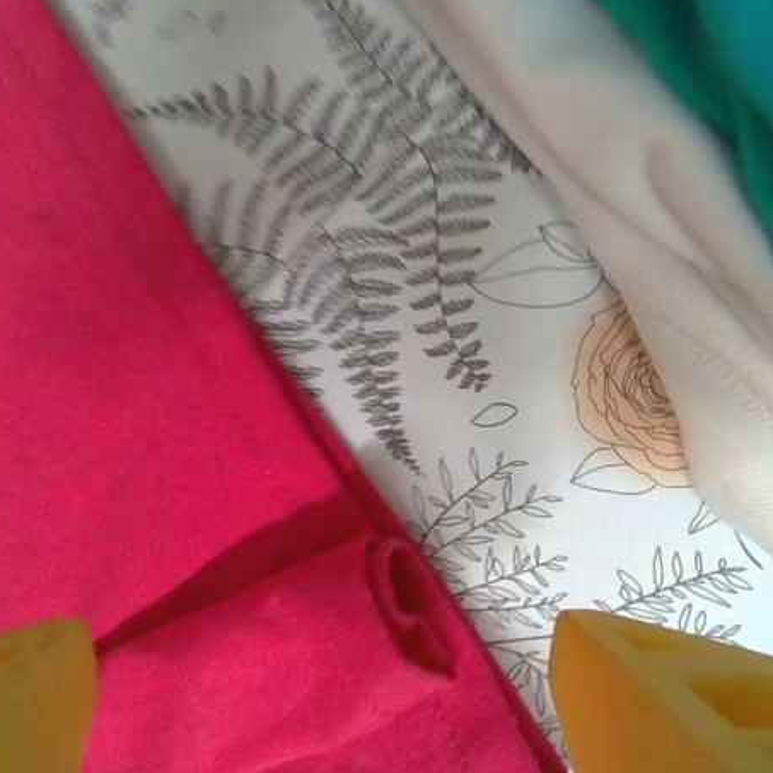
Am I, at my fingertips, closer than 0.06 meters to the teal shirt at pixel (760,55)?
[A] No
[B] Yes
A
